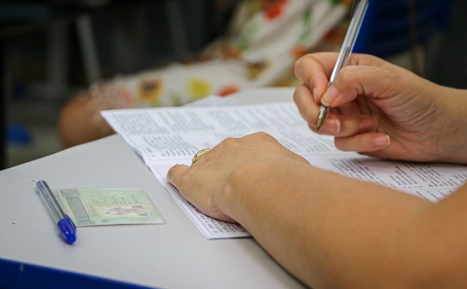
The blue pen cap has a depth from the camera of 962 millimeters.
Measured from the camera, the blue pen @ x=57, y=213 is 997 millimeters away.
